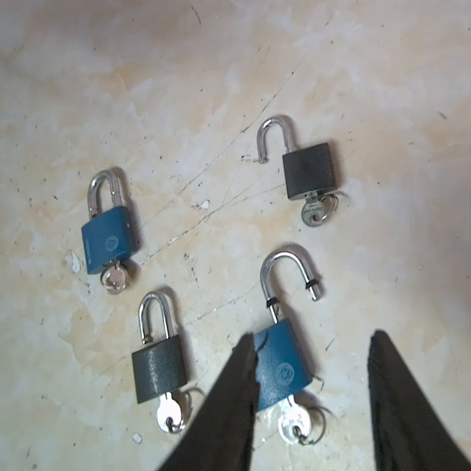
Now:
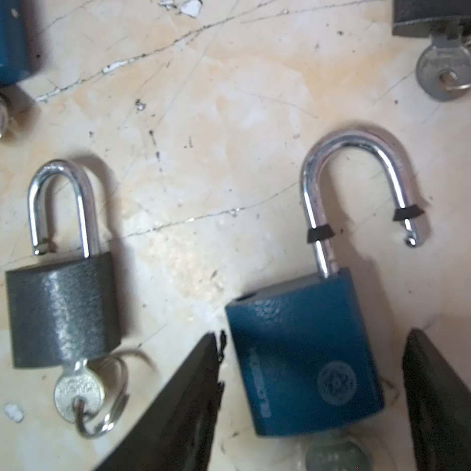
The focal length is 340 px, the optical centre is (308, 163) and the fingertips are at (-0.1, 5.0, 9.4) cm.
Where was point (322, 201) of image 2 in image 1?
[271, 286]
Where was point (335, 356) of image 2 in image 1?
[283, 360]
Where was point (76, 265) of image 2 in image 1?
[163, 342]
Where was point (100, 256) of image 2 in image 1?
[174, 337]
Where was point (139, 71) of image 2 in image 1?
[184, 239]
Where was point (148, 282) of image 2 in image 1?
[197, 348]
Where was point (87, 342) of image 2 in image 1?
[171, 381]
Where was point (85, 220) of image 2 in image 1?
[166, 320]
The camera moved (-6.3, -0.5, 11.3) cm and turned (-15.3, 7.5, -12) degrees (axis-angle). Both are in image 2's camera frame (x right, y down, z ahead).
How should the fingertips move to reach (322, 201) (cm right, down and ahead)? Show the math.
Match in image 1: (271, 286)
Lens distortion: small
Corrected for the turn = (271, 286) rotated by (15.3, -7.5, 12) degrees = (213, 178)
Shift in x = 213 - 322 = -109 px
Pixels from centre = 213 - 308 = -95 px
Depth = (focal length * move right - pixels from centre * move ahead) / shift = (340 * (-6.3) - (-95) * 11.3) / (-109) = (-2142 - (-1073.5)) / (-109) = -1068.5 / (-109) = 9.8 cm
Right of the camera = (x - centre x) * depth / focal length = (322 - 308) * 9.8 / 340 = 0.4 cm
Down from the camera = (y - centre y) * depth / focal length = (201 - 163) * 9.8 / 340 = 1.1 cm
Offset = (right, down, depth) - fingertips = (0.4, 1.1, 9.8) - (-0.1, 5.0, 9.4) = (0.5, -3.9, 0.4) cm
Would the fingertips close on that exact spot? no
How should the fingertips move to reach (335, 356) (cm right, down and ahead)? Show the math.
Match in image 1: (283, 360)
Lens distortion: small
Corrected for the turn = (283, 360) rotated by (15.3, -7.5, 12) degrees = (214, 244)
Shift in x = 214 - 335 = -121 px
Pixels from centre = 214 - 308 = -94 px
Depth = (focal length * move right - pixels from centre * move ahead) / shift = (340 * (-6.3) - (-94) * 11.3) / (-121) = (-2142 - (-1062.2)) / (-121) = -1079.8 / (-121) = 8.9 cm
Right of the camera ~ 0.7 cm
Down from the camera ~ 4.8 cm
Offset = (right, down, depth) - fingertips = (0.7, 4.8, 8.9) - (-0.1, 5.0, 9.4) = (0.8, -0.2, -0.5) cm
Would the fingertips close on that exact spot? yes
